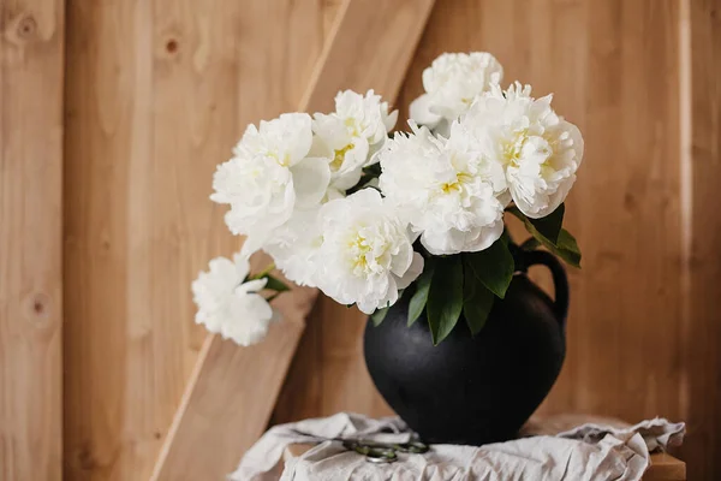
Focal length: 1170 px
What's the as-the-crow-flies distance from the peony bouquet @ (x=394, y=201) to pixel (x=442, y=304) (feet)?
approximately 0.5 ft
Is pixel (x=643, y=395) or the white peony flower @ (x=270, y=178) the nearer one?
the white peony flower @ (x=270, y=178)
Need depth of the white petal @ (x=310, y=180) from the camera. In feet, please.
approximately 4.2 ft
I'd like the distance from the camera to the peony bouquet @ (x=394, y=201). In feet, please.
approximately 3.9 ft
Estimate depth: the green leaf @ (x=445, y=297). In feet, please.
approximately 4.2 ft
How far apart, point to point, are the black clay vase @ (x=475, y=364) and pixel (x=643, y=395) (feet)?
approximately 1.6 ft
